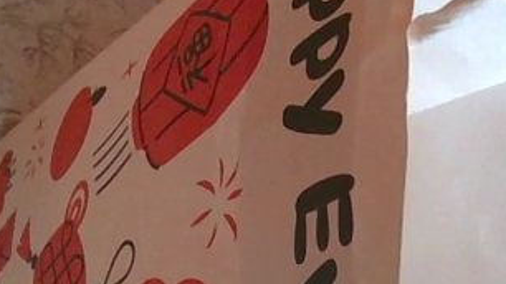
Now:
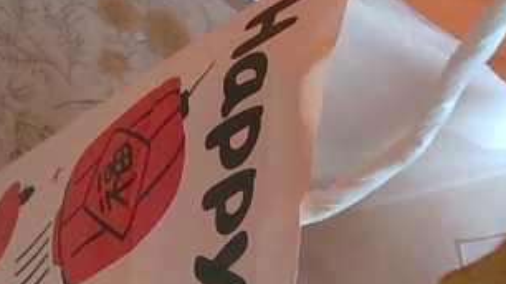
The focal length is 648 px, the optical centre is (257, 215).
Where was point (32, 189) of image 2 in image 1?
[103, 88]
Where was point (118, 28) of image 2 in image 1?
out of view
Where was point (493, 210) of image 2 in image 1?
out of view
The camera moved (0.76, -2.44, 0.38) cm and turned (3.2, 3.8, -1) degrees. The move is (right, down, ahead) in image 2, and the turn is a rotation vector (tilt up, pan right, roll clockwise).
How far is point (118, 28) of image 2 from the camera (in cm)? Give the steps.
Same point in image 1: out of view, so can't triangulate
Estimated depth ≈ 42.1 cm
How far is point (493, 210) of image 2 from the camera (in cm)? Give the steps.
Same point in image 1: out of view, so can't triangulate
Estimated depth ≈ 20.7 cm
